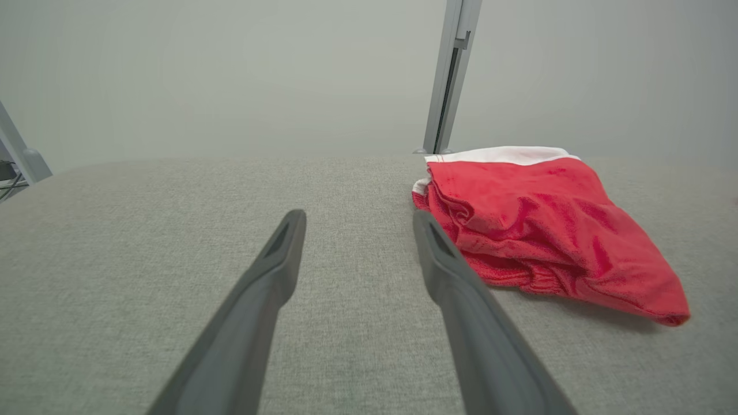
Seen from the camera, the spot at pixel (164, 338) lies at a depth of 16.1 cm.
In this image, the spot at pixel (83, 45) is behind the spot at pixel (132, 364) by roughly 38.5 cm.
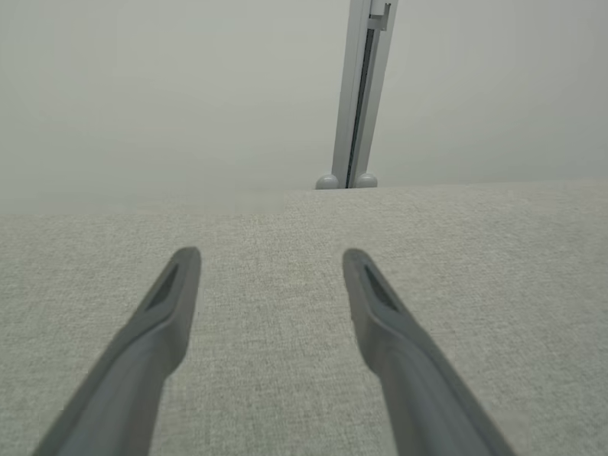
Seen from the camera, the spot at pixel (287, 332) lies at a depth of 19.2 cm.
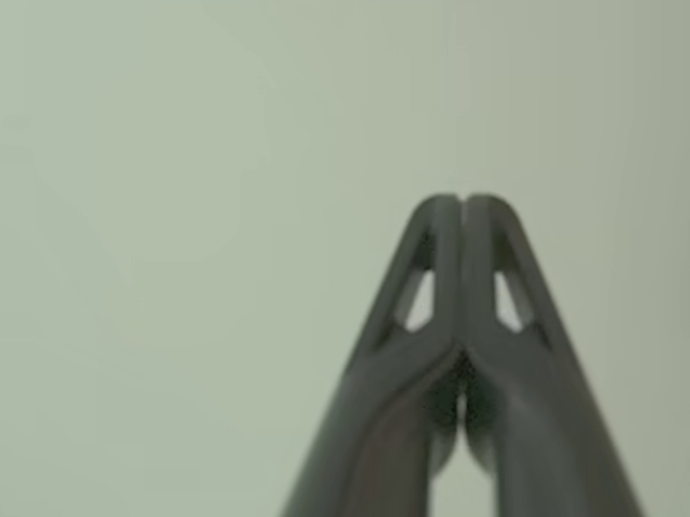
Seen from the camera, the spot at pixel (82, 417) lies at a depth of 115.8 cm.
